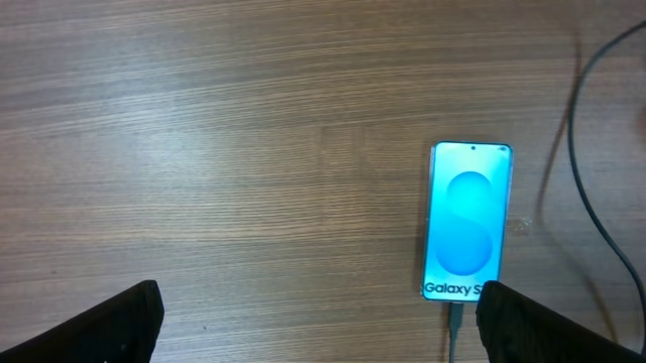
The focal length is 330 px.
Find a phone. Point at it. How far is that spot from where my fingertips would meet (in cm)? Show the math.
Where the fingertips would meet: at (320, 298), depth ≈ 9.5 cm
Phone: at (469, 179), depth ≈ 28.6 cm
Ahead = object depth − fingertip depth = 28.6 − 9.5 = 19.1 cm
Right of the fingertips ≈ 12.9 cm
Down from the fingertips ≈ -3.6 cm
Straight-line distance = √(ahead² + right² + down²) = √(19.1² + 12.9² + (-3.6)²) = 23.3 cm
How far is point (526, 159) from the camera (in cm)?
29.3
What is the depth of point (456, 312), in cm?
30.6
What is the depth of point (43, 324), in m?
0.306
